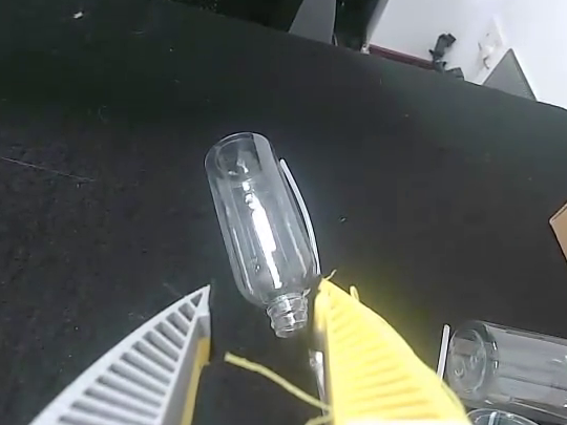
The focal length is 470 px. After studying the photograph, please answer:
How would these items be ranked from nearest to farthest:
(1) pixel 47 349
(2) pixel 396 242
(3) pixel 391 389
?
1. (3) pixel 391 389
2. (1) pixel 47 349
3. (2) pixel 396 242

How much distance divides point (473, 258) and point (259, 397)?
0.172m

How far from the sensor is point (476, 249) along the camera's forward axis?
12.67 inches

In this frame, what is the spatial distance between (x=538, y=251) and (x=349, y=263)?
5.46 inches

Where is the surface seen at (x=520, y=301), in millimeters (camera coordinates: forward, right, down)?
(295, 147, 55)

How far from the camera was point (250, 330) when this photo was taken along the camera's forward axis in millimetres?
252

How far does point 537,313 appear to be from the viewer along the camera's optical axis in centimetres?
29.0

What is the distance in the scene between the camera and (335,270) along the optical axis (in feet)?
0.948

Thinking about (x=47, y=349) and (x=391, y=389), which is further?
(x=47, y=349)

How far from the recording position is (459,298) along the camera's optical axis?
0.289 metres

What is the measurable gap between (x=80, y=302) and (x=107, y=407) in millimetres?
176

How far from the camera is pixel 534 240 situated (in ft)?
1.109

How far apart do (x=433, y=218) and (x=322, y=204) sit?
79mm

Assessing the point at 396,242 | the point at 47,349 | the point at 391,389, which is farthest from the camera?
the point at 396,242

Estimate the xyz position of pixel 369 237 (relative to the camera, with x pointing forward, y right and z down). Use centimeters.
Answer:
(31.7, 5.7, 1.7)

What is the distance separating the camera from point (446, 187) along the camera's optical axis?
1.198ft

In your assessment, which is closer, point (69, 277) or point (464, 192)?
point (69, 277)

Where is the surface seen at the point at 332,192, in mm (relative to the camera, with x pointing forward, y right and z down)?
(343, 35, -14)

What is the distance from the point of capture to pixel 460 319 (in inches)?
10.93

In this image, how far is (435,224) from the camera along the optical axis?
0.333 metres

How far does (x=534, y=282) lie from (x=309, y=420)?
0.180 m

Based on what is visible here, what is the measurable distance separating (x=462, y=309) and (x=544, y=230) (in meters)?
0.113
